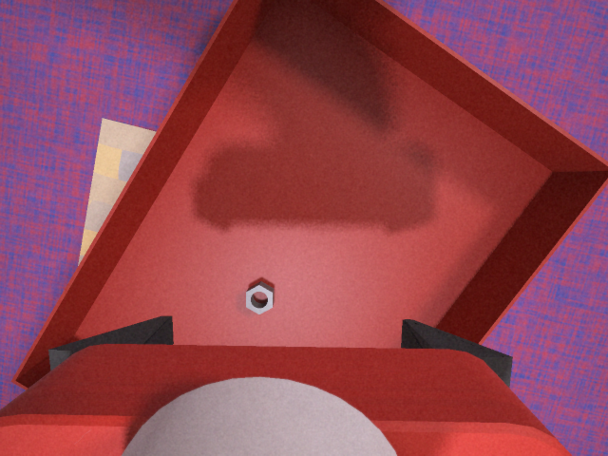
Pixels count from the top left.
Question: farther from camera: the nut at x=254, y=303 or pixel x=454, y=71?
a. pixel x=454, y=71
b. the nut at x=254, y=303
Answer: b. the nut at x=254, y=303

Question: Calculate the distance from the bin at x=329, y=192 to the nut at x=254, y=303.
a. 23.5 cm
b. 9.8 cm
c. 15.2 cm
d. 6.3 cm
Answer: b. 9.8 cm

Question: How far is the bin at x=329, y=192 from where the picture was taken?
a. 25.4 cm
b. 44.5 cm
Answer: a. 25.4 cm

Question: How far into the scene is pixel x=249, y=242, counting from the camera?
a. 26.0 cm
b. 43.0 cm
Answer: a. 26.0 cm

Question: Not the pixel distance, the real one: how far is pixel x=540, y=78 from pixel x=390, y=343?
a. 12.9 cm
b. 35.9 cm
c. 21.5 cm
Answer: c. 21.5 cm

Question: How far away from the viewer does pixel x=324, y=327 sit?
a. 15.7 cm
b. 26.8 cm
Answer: b. 26.8 cm

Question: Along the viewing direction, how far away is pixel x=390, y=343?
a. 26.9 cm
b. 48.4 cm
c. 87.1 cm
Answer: a. 26.9 cm

